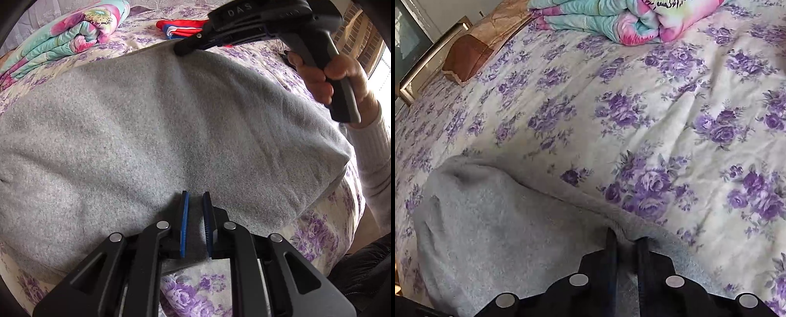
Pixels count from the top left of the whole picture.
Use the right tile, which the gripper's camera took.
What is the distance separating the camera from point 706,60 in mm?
240

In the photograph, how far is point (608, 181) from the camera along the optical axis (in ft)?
0.688

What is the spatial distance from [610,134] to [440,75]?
2.827 ft

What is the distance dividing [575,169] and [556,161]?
0.086 feet

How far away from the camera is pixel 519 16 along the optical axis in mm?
557

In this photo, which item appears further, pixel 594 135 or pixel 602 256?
pixel 594 135

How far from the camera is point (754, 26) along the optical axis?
246mm

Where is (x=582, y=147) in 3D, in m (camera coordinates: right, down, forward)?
(-0.008, -0.011, 0.234)

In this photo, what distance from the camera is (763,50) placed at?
21.5 centimetres

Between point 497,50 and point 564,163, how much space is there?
47.2 centimetres

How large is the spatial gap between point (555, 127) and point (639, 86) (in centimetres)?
10.3

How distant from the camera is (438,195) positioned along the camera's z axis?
0.697 feet

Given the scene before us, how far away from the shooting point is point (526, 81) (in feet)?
1.227

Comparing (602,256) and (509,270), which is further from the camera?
(509,270)

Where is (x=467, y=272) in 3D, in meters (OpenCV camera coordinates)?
(-0.124, 0.105, 0.190)

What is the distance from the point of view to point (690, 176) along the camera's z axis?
0.180m

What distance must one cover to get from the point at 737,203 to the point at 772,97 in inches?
4.86

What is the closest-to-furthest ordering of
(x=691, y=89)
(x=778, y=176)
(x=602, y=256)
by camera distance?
(x=602, y=256) → (x=778, y=176) → (x=691, y=89)

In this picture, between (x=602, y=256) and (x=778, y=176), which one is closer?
(x=602, y=256)

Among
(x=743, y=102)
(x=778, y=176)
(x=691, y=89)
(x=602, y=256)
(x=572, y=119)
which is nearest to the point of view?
(x=602, y=256)

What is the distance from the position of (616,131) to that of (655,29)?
16.5 cm

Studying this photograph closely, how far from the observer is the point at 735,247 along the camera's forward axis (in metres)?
0.136

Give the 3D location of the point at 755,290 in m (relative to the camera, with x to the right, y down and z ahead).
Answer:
(0.108, 0.089, 0.112)
